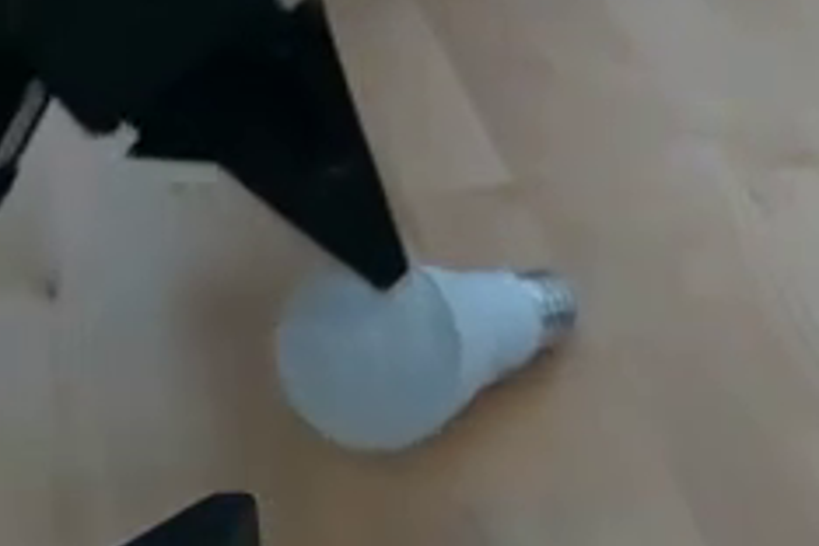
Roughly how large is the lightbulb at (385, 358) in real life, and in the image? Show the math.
Real size ≈ 8.0 cm
Edge pixels: (278, 358), (530, 358)
Size in the image = 530 − 278 = 252 px
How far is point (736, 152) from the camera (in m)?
0.457
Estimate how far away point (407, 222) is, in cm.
42.7
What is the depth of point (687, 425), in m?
0.361
